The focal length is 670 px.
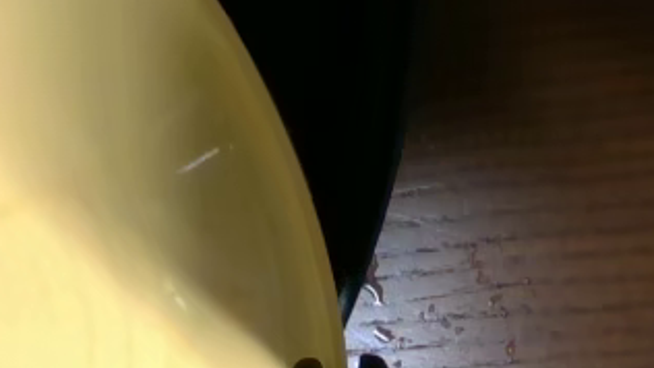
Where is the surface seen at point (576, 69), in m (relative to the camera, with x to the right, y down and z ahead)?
(0.044, -0.020, 0.119)

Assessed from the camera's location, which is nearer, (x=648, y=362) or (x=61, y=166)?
(x=61, y=166)

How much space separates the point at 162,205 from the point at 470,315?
0.218 feet

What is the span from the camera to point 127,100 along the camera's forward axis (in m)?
0.10

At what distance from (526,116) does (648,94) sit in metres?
0.02

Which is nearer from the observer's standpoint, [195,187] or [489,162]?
[195,187]

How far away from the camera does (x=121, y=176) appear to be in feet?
0.35

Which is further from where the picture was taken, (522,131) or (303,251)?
(522,131)

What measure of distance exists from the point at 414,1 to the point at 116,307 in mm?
73

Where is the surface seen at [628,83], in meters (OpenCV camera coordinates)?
(0.054, -0.018, 0.119)

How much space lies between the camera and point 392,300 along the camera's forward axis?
136 millimetres

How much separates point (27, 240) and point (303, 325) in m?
0.05

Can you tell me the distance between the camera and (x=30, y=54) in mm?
104

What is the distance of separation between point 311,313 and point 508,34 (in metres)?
0.06

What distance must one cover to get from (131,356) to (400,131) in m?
0.06

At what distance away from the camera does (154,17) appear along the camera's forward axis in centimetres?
10.0

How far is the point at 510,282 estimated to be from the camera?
0.13 meters

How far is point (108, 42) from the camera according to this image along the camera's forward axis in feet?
0.33

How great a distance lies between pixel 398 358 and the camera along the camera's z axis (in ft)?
0.46

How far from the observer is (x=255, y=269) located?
0.10 meters

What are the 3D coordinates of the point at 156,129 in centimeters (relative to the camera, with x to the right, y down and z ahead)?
(-2.6, -0.8, 10.4)
